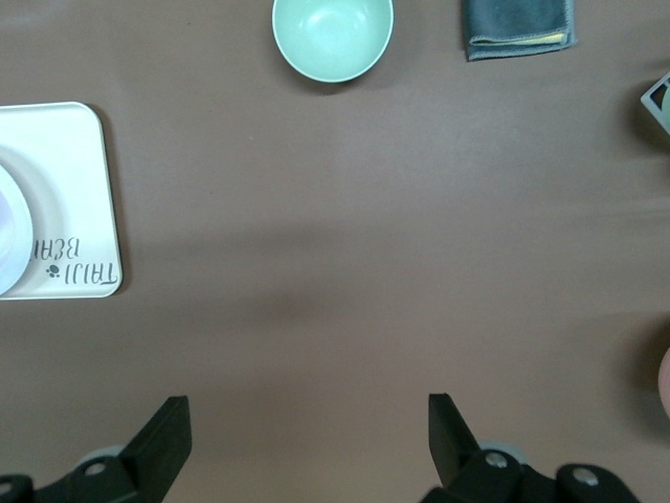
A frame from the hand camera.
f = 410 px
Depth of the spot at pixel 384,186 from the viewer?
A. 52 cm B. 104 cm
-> A
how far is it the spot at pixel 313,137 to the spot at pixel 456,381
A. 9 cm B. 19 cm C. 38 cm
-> C
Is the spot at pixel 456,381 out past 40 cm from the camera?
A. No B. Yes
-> B
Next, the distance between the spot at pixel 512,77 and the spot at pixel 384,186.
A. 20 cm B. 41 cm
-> A
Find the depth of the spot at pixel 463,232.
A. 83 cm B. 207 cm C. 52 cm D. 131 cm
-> C
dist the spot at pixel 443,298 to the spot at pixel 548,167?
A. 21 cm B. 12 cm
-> A
